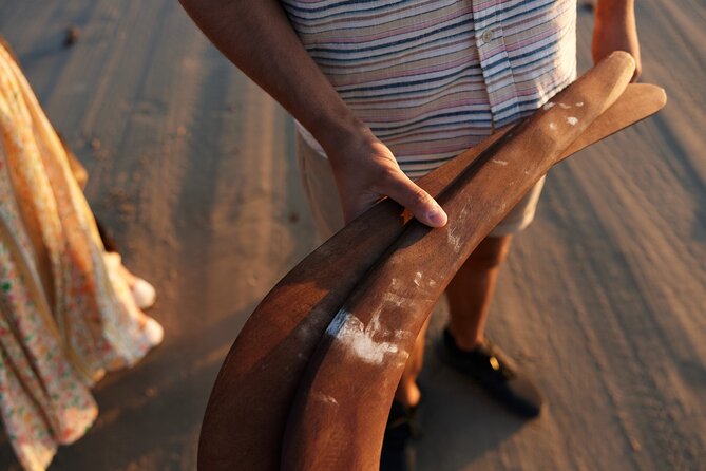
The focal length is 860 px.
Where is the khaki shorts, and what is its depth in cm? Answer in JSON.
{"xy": [332, 207], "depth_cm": 155.2}
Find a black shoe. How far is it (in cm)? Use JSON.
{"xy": [494, 375], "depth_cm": 188.7}
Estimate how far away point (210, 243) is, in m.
2.306
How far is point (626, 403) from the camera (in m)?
1.856
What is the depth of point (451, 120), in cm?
137.4
